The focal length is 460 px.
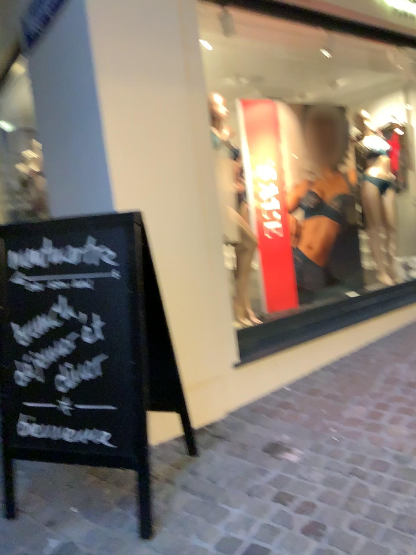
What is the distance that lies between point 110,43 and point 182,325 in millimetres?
1468

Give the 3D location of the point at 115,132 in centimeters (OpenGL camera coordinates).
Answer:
(-46, 71, -228)

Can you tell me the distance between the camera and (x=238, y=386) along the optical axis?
281 centimetres

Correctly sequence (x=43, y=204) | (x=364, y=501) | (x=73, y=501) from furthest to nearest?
(x=43, y=204), (x=73, y=501), (x=364, y=501)

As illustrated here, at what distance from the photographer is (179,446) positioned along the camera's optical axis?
2.38 metres

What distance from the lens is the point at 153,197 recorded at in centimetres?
241

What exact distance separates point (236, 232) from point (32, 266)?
1.81m

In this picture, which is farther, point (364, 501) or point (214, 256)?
point (214, 256)

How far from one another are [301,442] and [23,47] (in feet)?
9.86

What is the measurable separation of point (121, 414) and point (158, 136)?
1411mm

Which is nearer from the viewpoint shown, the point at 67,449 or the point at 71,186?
the point at 67,449

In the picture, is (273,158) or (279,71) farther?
(279,71)

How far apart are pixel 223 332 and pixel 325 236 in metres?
2.04

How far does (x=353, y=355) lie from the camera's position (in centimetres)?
335

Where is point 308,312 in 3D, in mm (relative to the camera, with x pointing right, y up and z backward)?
(733, -256, -3409)

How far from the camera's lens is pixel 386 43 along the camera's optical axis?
379 centimetres

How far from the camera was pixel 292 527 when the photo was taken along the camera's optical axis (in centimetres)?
172

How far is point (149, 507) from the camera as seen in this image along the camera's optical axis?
1857mm

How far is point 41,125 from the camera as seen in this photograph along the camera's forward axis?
120 inches

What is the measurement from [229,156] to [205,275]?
133cm

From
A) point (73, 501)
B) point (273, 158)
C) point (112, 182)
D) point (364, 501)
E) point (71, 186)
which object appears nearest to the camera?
point (364, 501)

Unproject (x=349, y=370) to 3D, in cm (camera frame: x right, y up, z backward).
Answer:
(94, -62, -310)

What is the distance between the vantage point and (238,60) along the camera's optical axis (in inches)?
167
